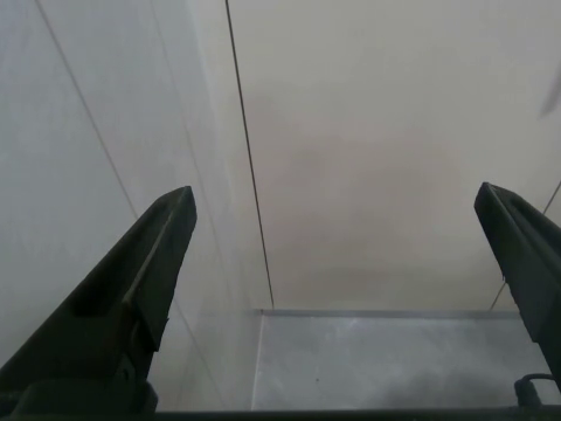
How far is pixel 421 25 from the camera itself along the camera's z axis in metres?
0.33

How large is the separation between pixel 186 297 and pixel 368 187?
0.26m

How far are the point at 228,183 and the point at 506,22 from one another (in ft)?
1.14

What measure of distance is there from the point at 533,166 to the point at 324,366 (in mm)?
502

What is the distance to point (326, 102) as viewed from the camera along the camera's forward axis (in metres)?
0.39

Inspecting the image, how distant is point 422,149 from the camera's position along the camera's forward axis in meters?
0.43

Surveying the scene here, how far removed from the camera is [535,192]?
46.1 cm

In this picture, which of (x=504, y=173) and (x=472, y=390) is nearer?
(x=504, y=173)

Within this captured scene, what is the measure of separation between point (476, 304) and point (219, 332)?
47.9 cm

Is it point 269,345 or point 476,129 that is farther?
point 269,345

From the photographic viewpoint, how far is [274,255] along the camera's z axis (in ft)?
1.95

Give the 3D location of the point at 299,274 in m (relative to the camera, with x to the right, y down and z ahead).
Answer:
(0.033, 0.105, 0.626)

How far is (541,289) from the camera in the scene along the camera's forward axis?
0.289 ft

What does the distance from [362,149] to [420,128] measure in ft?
0.22

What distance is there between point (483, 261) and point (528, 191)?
15.1 cm

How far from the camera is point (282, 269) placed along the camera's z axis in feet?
2.03

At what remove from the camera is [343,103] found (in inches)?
15.45

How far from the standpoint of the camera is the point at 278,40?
350 millimetres

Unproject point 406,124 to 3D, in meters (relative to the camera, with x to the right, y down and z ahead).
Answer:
(0.138, -0.094, 0.407)

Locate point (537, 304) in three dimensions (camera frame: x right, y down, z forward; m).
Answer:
(0.065, 0.024, 0.090)

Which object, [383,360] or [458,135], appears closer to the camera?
[458,135]
